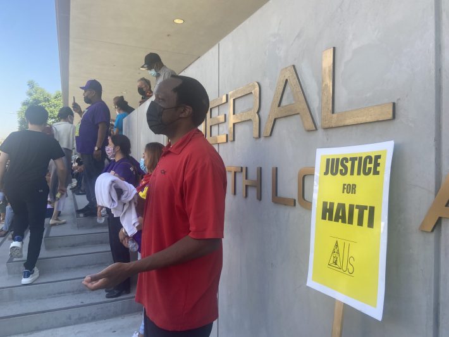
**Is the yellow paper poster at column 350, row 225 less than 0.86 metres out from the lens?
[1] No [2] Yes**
1

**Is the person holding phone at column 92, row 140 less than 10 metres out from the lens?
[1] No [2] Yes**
2

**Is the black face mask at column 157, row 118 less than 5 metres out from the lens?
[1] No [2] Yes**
2

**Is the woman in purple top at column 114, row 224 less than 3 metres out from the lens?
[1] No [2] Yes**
1

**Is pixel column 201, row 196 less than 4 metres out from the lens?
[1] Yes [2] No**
1

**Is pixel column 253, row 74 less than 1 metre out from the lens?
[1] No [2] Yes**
1

